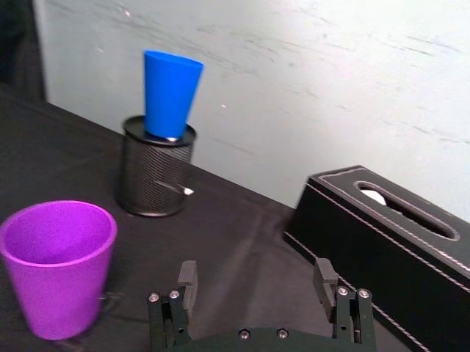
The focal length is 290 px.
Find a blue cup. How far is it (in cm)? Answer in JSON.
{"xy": [170, 91], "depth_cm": 28.6}
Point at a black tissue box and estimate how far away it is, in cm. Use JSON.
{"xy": [396, 235], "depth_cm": 25.8}
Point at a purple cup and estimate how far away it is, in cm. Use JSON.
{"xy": [59, 265], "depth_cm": 15.5}
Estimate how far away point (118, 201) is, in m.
0.349
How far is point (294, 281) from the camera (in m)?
0.306
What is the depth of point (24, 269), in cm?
15.4
